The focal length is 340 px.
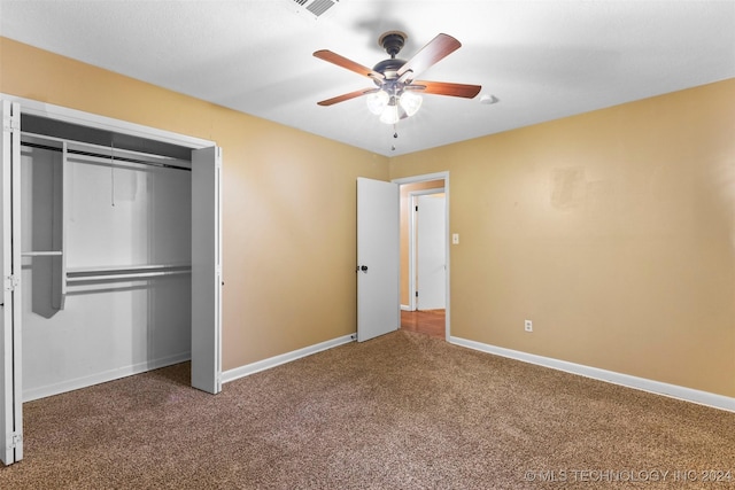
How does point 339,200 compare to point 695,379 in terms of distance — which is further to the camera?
point 339,200

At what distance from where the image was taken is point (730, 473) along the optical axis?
6.19 ft

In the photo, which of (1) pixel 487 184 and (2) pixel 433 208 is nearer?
(1) pixel 487 184

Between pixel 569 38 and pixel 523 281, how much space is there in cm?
236

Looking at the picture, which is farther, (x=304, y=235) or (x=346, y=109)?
(x=304, y=235)

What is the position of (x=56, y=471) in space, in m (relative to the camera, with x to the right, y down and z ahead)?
(-1.75, 1.28, 1.90)

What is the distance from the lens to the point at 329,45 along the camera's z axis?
2131 millimetres

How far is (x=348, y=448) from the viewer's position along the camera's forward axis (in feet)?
6.95

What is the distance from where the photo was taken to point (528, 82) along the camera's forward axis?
262cm

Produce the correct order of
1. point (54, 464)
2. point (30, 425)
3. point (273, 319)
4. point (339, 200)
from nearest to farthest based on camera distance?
point (54, 464)
point (30, 425)
point (273, 319)
point (339, 200)

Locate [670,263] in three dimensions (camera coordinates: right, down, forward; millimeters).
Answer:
(2532, 154, 2812)

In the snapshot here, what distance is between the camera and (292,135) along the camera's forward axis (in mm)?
3703

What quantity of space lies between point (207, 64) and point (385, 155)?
9.32ft

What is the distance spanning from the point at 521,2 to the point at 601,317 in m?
2.78

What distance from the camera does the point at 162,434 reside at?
7.41 feet

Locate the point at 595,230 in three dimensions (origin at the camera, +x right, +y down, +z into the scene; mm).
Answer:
(2162, -142, 3188)

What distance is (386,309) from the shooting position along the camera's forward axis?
4691mm

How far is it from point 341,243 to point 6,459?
3.18 meters

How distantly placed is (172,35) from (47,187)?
195cm

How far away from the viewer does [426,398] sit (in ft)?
9.12

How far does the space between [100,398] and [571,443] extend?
357 centimetres

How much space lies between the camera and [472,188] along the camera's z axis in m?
4.06

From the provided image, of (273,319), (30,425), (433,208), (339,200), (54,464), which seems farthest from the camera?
(433,208)
